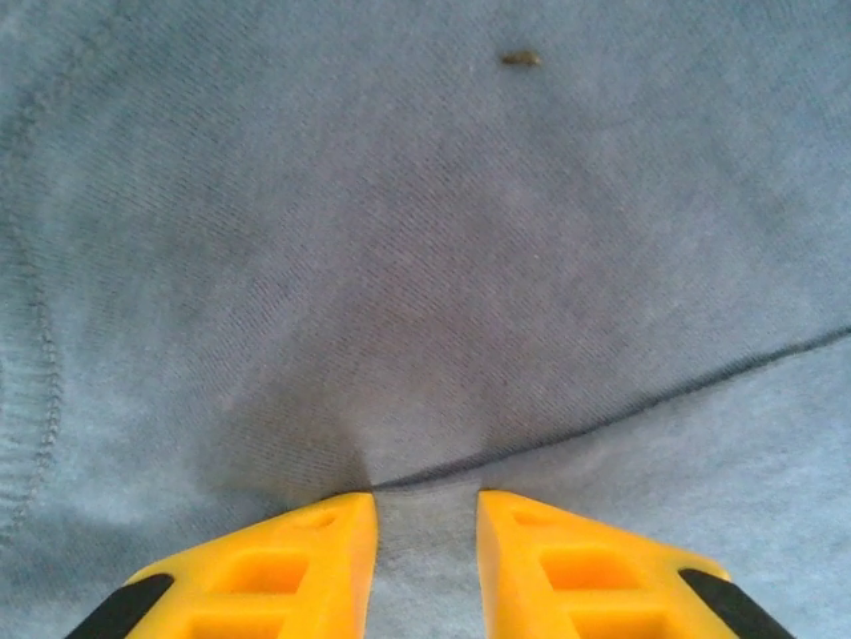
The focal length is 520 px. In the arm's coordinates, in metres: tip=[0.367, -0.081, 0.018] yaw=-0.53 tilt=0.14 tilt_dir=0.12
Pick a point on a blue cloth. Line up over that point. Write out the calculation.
Blue cloth: pixel (323, 252)
Going straight down, the gripper lands at: (421, 515)
Gap right in the picture ≈ -0.014 m
Gap up in the picture ≈ 0.049 m
Picture right, in the arm's axes = (cos(yaw), sin(yaw)) = (cos(-0.53), sin(-0.53)) = (0.863, -0.506)
Picture up, in the arm's axes = (-sin(yaw), cos(yaw)) = (0.506, 0.863)
Move = gap right × picture right + gap up × picture up = -0.014 × (0.863, -0.506) + 0.049 × (0.506, 0.863) = (0.013, 0.049) m
Goal = tip + move = (0.367, -0.081) + (0.013, 0.049) = (0.380, -0.032) m
Distance to move = √(0.013² + 0.049²) = 0.051 m
Lined up before moving (within 0.02 m)? 0.051 ≥ 0.02, so no
